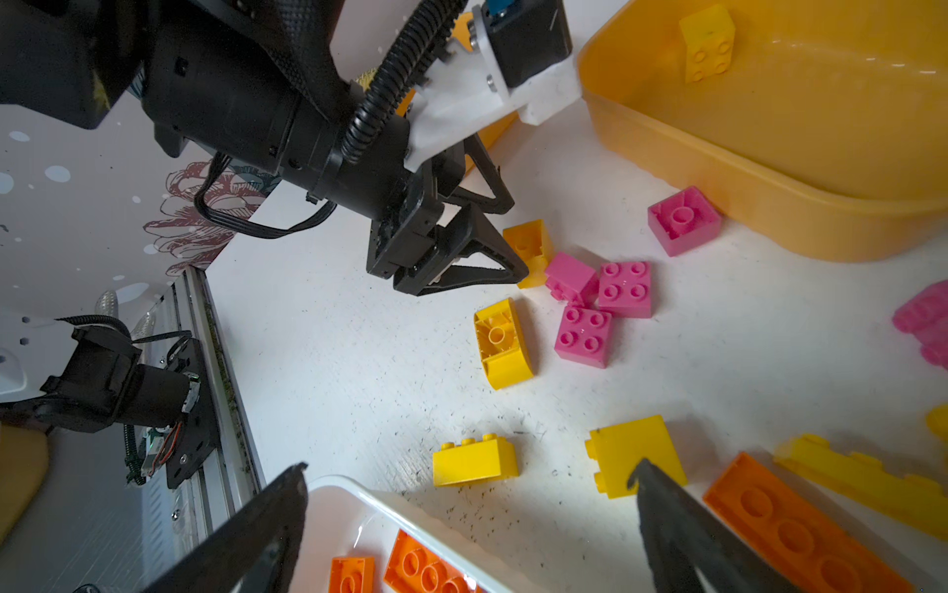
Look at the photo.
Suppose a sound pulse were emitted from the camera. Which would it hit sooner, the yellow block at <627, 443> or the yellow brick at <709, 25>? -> The yellow block.
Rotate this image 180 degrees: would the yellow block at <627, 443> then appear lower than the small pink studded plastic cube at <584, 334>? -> No.
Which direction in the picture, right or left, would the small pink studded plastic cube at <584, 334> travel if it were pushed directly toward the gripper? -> Left.
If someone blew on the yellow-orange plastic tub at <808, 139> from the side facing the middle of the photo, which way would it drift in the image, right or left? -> Right.
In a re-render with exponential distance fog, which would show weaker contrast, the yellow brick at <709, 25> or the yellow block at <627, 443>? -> The yellow brick.
